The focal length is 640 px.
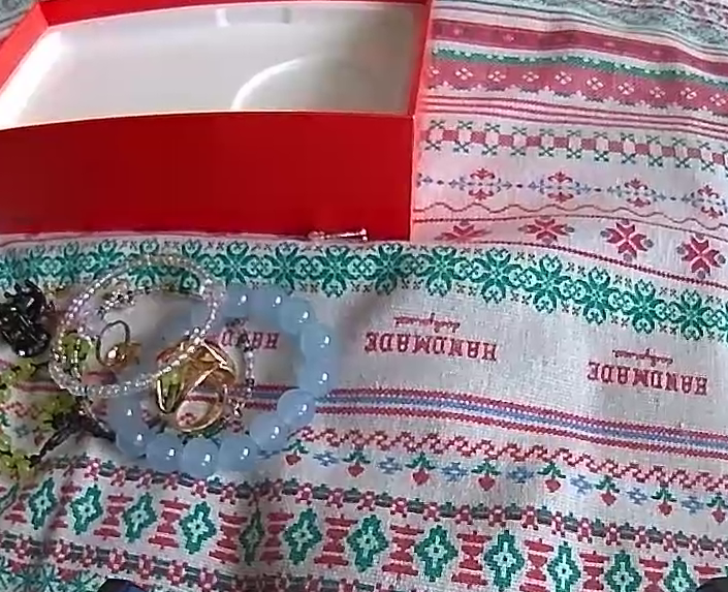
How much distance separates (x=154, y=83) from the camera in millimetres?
237

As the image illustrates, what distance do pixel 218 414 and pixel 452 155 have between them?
0.142 meters

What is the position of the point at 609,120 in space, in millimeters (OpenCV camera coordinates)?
(109, -84, 268)

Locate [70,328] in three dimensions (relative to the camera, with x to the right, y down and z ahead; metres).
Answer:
(-0.109, 0.008, 0.219)

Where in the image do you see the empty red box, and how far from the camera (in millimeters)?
(199,191), 223 millimeters

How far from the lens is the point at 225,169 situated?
0.213m

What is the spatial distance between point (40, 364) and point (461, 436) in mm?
155

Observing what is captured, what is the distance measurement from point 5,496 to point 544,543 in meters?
0.180

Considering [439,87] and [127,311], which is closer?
[127,311]

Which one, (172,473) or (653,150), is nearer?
(172,473)

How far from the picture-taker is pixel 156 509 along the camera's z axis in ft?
0.597

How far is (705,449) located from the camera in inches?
7.20

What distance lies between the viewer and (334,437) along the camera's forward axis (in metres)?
0.198

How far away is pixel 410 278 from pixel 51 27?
0.722 feet

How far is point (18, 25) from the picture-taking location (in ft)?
0.807

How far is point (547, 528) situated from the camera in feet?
0.552

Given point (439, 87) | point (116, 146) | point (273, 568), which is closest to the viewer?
point (273, 568)

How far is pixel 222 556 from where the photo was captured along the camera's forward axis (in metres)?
0.177
